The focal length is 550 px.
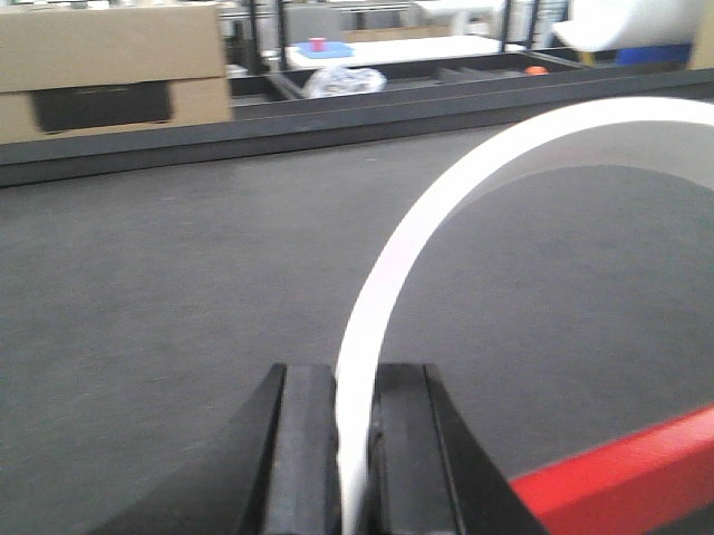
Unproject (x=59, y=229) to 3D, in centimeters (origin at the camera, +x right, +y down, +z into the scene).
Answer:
(-41.8, -1.5, 83.0)

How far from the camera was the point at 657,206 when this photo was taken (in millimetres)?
859

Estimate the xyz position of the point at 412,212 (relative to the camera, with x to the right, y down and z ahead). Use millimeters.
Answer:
(15, -6, 122)

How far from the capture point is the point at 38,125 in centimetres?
105.2

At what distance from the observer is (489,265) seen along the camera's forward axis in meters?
0.715

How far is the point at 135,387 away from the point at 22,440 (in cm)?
10.1

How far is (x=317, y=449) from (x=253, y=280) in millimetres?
638

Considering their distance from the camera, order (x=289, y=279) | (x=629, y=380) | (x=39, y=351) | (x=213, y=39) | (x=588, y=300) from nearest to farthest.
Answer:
(x=629, y=380)
(x=39, y=351)
(x=588, y=300)
(x=289, y=279)
(x=213, y=39)

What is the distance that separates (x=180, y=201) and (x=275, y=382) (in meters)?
0.847

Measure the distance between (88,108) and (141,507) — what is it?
3.757 ft

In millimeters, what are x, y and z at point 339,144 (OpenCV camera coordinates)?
(-5, -196, 1138)

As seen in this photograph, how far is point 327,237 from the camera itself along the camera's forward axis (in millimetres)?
795

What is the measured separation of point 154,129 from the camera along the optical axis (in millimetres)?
1066

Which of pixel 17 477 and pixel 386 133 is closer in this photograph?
pixel 17 477

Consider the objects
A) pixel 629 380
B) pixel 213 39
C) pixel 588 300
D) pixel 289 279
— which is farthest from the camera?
pixel 213 39

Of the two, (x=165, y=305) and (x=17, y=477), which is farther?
(x=165, y=305)

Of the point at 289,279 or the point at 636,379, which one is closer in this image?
the point at 636,379

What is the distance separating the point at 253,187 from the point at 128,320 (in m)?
0.364

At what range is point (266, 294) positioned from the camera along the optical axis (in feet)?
2.245

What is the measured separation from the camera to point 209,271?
28.59 inches

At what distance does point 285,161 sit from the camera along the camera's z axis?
3.411ft

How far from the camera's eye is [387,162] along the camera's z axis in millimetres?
1038

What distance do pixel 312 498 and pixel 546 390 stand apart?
0.481 metres
